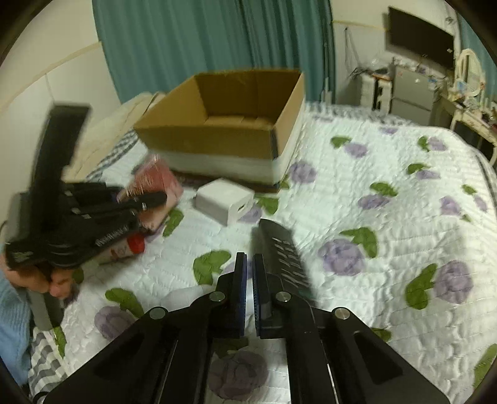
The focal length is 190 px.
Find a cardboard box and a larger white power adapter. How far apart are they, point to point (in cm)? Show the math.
Cardboard box: at (221, 112), depth ~ 37.3 cm
Larger white power adapter: at (223, 199), depth ~ 20.5 cm
Gap in the image plane ~ 19.8 cm
Depth gap = 37.3 - 20.5 = 16.8 cm
Straight-line distance = sqrt(gap in the image plane**2 + depth gap**2) = sqrt(19.8**2 + 16.8**2) = 26.0 cm
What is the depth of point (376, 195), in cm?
22.3
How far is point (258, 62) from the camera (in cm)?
166.9
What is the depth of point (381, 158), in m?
0.258
